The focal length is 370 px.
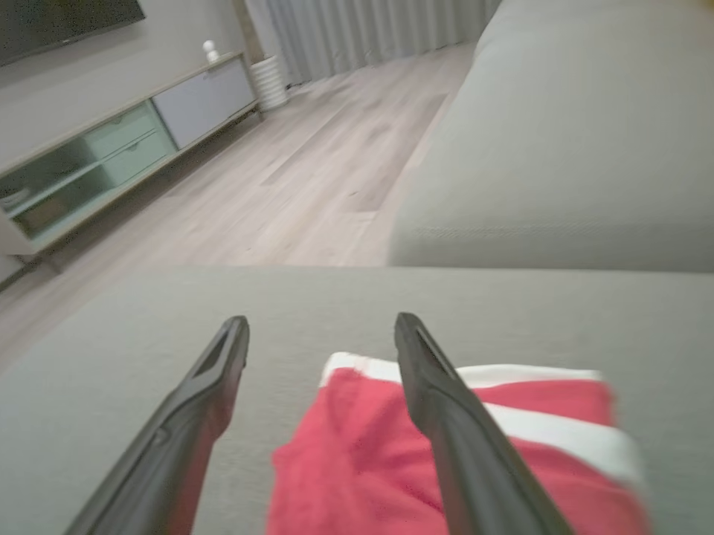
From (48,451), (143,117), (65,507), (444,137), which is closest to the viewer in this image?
(65,507)

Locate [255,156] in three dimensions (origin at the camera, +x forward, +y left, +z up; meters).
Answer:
(2.190, 0.607, 0.663)

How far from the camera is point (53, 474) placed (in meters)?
0.259

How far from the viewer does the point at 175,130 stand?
2.149 m

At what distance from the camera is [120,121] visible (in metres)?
1.872

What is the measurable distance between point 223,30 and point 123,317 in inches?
125.98

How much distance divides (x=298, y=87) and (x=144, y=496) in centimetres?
400.8

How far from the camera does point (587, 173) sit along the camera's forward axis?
46.0 centimetres

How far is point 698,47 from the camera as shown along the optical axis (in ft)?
2.235

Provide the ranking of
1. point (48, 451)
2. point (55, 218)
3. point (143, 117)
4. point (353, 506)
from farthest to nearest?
1. point (143, 117)
2. point (55, 218)
3. point (48, 451)
4. point (353, 506)

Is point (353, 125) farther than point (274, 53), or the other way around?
point (274, 53)

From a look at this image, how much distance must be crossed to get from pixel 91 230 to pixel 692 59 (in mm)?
2481

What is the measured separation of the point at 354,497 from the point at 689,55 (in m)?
0.874

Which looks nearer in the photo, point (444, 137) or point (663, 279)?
point (663, 279)

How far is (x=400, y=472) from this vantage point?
163 millimetres

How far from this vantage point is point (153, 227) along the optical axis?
5.742 feet

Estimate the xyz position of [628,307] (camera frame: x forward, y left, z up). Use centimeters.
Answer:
(27.2, -18.9, -2.8)

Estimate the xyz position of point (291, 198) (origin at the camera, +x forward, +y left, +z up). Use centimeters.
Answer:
(155.3, 27.6, 29.2)

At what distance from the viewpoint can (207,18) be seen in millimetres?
2740

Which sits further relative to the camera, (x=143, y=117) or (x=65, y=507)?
(x=143, y=117)

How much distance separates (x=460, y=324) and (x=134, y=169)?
86.48 inches

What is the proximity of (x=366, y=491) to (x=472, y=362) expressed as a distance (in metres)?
0.124

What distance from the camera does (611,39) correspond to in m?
0.840
